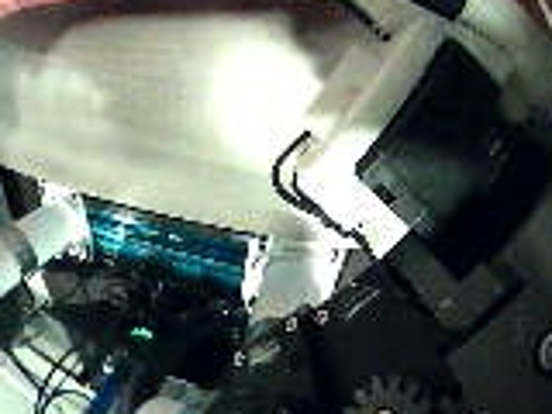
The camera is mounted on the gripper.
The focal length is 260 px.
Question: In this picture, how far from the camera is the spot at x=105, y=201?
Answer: About 39.3 cm from the camera.

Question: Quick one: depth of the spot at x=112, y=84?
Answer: It's roughly 21.4 cm from the lens.

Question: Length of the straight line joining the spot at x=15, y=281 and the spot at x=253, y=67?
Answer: Close to 47.6 cm.

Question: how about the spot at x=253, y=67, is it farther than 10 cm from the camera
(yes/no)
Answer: yes

